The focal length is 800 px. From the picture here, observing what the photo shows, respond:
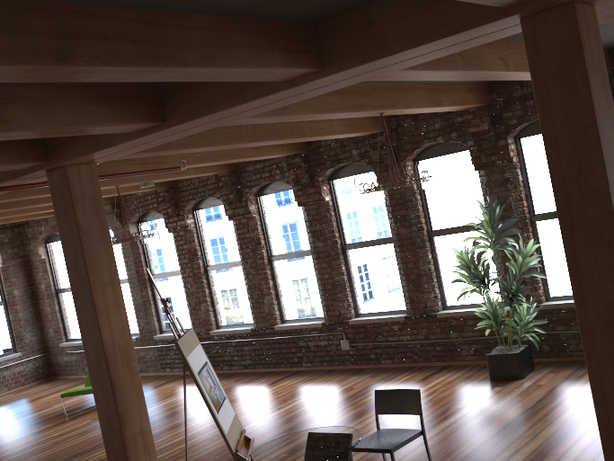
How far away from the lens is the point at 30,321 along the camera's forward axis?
53.4ft

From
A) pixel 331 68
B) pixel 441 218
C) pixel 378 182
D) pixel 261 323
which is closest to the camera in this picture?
pixel 331 68

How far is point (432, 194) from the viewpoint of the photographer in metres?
10.2

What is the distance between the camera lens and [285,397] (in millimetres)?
10390

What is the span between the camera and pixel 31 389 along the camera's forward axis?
1559 centimetres

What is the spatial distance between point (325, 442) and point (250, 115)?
91.7 inches

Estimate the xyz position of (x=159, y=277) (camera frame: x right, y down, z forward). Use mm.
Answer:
(-2536, 807, 14016)

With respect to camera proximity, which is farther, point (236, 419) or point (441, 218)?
point (441, 218)

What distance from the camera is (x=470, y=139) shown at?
31.1 ft

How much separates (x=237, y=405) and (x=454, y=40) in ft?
24.0

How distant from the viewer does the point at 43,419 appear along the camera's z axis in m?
12.4

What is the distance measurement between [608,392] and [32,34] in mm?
3130

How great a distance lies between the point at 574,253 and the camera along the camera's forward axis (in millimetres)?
3929

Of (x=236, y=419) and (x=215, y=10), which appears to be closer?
(x=215, y=10)

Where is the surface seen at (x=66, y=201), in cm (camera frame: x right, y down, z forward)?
(-196, -24, 671)

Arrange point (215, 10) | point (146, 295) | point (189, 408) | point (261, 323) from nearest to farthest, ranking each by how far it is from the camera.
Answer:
point (215, 10) → point (189, 408) → point (261, 323) → point (146, 295)

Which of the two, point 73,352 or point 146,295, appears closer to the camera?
point 146,295

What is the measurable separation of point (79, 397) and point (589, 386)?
8820mm

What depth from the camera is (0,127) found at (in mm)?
4694

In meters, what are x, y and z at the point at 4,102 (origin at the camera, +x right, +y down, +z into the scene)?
(-1.74, -0.74, 4.73)

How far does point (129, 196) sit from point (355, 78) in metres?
9.57

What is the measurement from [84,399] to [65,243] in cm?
725

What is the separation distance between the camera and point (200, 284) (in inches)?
519
